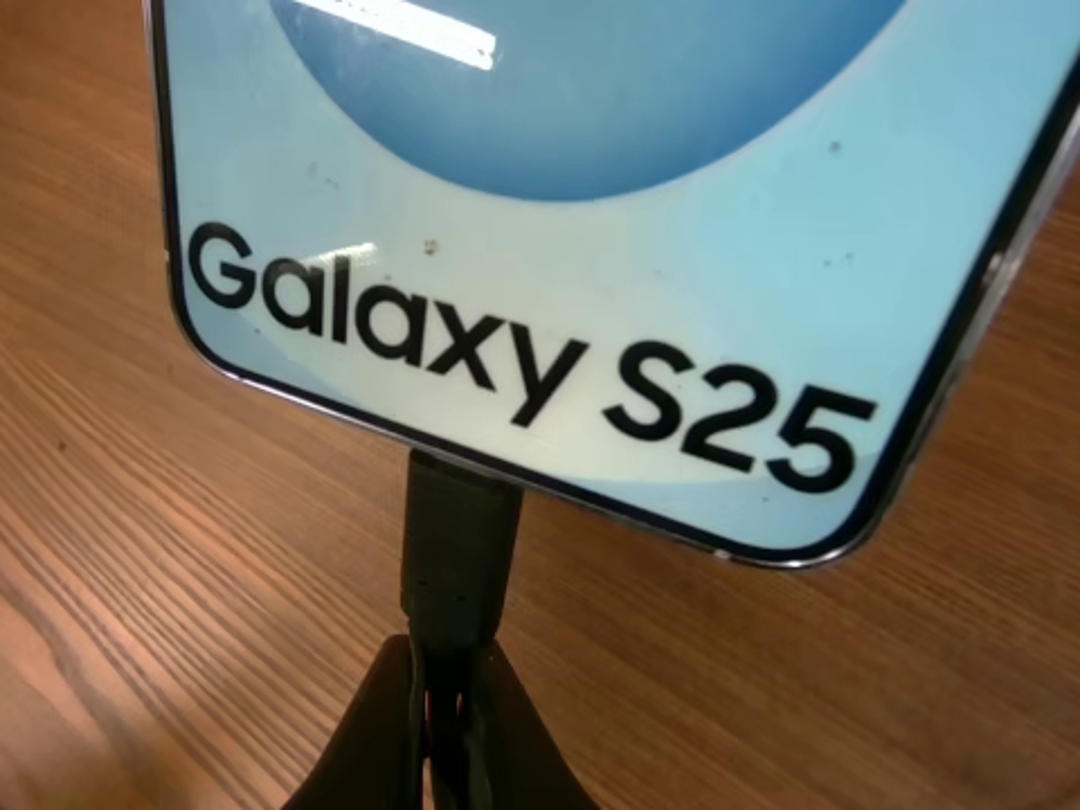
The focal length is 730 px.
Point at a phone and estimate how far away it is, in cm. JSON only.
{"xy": [608, 239], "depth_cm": 5.5}
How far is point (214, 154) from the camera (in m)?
0.07
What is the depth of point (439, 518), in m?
0.08
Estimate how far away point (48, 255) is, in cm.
44.4
